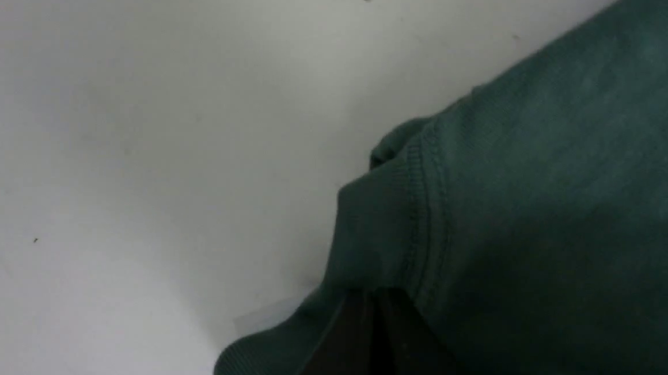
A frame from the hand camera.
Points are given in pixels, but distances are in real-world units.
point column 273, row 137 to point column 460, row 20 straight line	68 mm
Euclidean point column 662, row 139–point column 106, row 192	176 mm
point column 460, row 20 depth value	152 mm
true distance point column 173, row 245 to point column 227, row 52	69 mm
